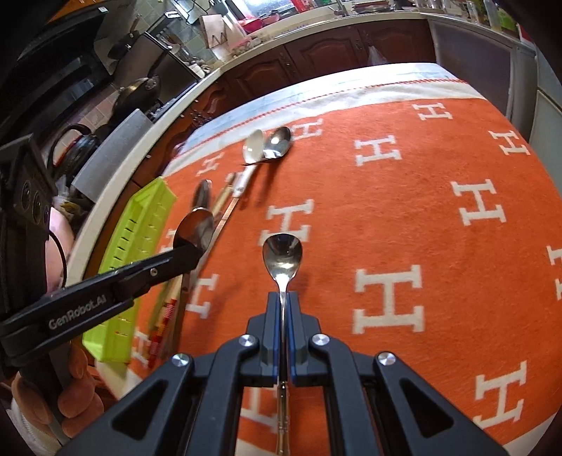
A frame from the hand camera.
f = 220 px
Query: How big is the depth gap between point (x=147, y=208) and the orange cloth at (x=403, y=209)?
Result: 12.6 cm.
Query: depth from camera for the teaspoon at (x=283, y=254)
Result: 13.8 cm.
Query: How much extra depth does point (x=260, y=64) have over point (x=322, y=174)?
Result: 58.2 cm.
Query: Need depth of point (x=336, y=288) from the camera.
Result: 14.3 cm.
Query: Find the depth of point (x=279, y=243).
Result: 14.1 cm.
